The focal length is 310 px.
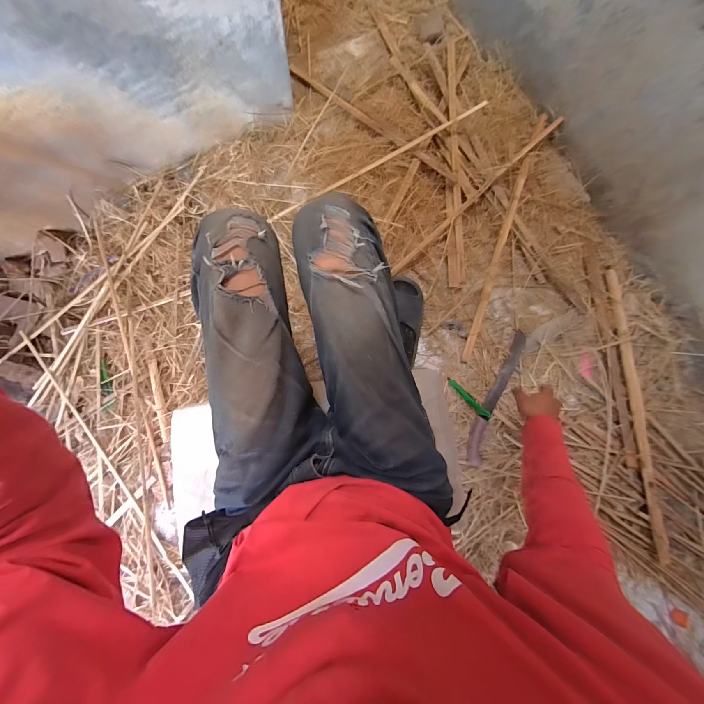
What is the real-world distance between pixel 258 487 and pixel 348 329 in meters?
0.26

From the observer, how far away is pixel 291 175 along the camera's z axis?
94.0 centimetres

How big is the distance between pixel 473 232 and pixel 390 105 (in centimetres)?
48.7

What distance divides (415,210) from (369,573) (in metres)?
0.92

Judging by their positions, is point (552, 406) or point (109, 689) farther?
point (552, 406)

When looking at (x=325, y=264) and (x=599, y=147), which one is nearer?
(x=325, y=264)

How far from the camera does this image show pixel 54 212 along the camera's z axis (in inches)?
32.16

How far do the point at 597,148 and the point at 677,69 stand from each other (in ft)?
0.72

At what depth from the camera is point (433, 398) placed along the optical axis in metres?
0.66

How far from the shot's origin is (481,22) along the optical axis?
1027mm

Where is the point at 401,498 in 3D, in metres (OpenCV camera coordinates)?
(0.066, 0.197, 0.421)

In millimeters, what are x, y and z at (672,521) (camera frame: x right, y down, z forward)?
(895, 472, 872)

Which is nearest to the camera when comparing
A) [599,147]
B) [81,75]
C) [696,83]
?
[81,75]

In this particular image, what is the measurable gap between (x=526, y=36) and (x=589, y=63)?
0.22m

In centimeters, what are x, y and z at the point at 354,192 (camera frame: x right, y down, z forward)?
(0.7, -46.0, 89.9)

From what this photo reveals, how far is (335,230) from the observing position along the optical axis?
0.41 m

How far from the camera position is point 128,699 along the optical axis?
22.2cm

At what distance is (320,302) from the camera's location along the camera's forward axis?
439 mm

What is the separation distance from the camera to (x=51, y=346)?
834mm

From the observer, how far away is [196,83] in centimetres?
73.1

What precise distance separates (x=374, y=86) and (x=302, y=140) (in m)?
0.31

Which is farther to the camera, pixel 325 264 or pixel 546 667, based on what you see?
pixel 325 264

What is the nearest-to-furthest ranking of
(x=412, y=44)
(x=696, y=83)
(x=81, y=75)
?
(x=81, y=75), (x=696, y=83), (x=412, y=44)
